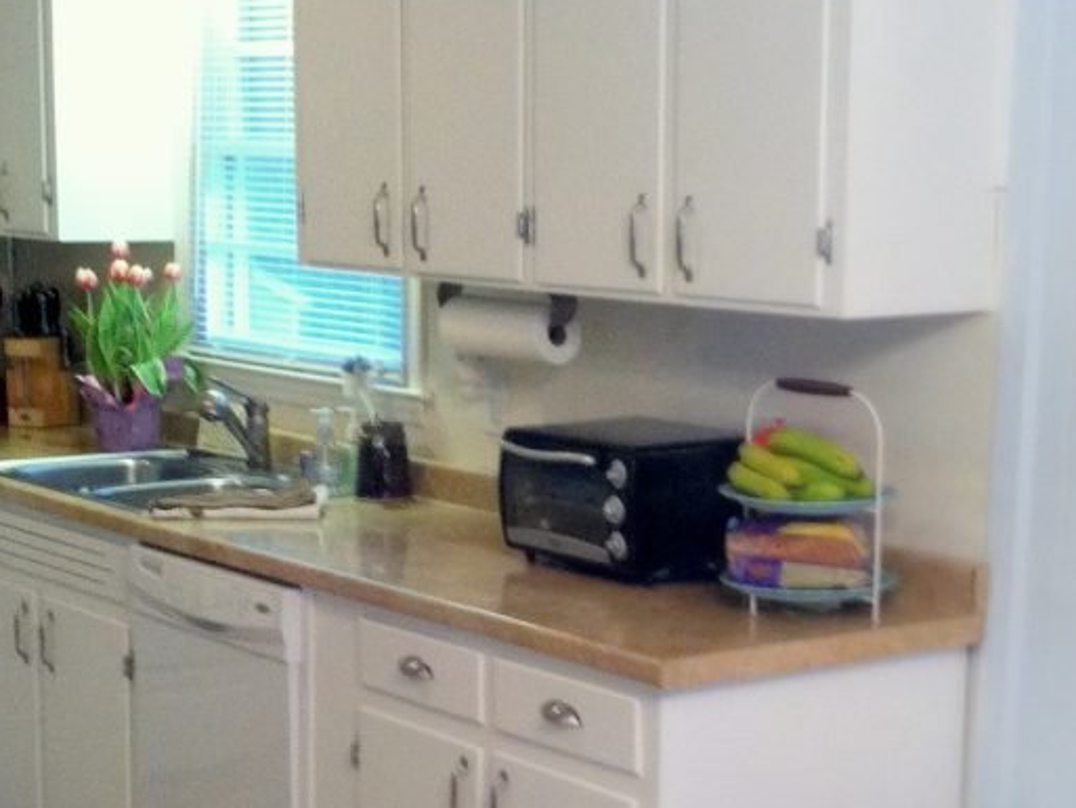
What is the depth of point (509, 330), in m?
4.418
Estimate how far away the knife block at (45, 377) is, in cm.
585.5
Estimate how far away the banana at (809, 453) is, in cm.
372.9
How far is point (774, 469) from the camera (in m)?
3.732
